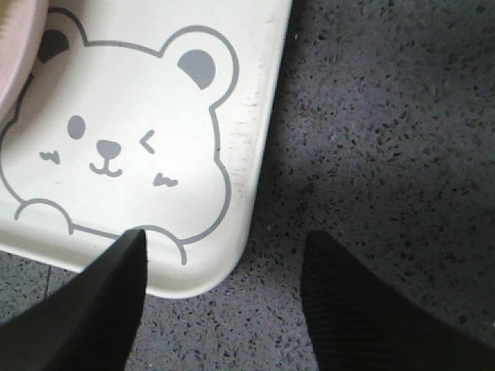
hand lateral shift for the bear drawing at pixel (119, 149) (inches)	1.8 left
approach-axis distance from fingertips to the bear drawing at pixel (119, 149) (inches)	2.7
